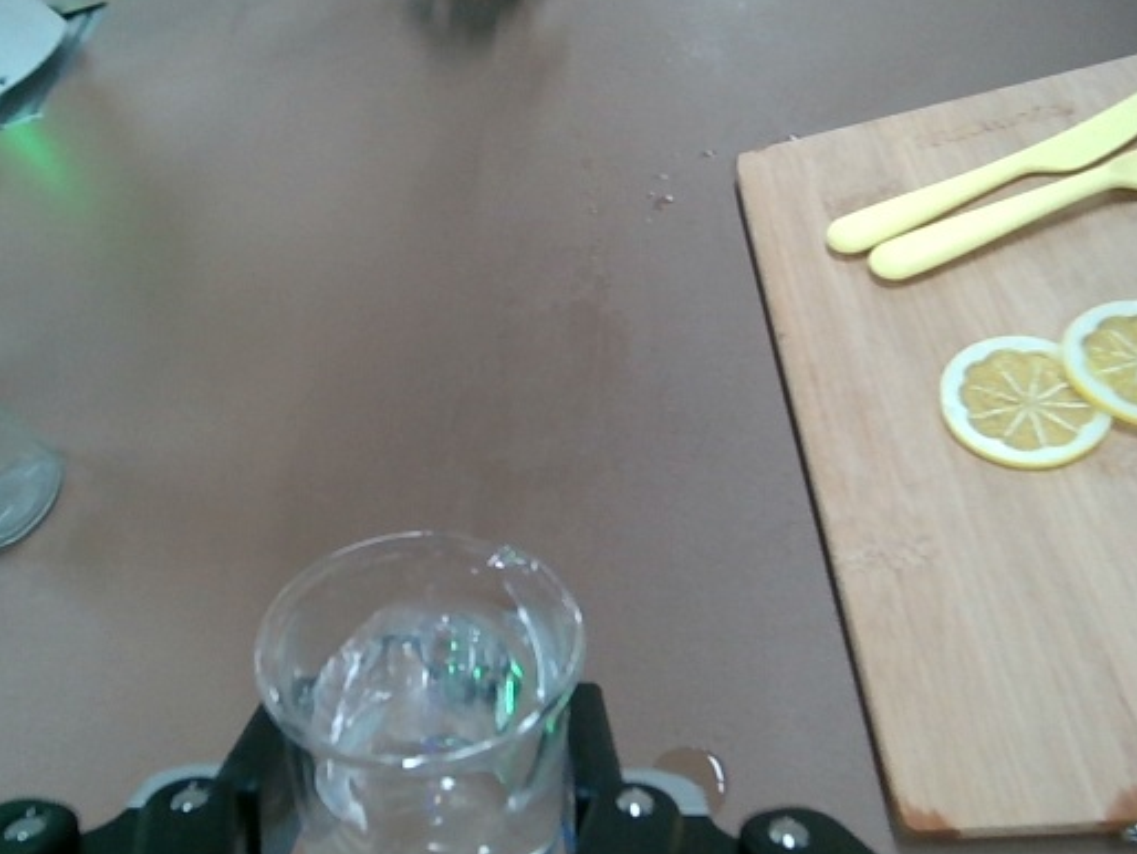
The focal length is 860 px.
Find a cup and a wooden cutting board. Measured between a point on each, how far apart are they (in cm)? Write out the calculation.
Cup: at (419, 658), depth ~ 16.5 cm
Wooden cutting board: at (1018, 607), depth ~ 28.8 cm
Offset across the image ~ 19.3 cm
Depth offset = 28.8 - 16.5 = 12.3 cm
Straight-line distance = sqrt(offset across the image**2 + depth offset**2) = sqrt(19.3**2 + 12.3**2) = 22.9 cm
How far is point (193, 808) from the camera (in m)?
0.114
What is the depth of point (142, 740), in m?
0.386
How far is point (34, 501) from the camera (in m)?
0.483
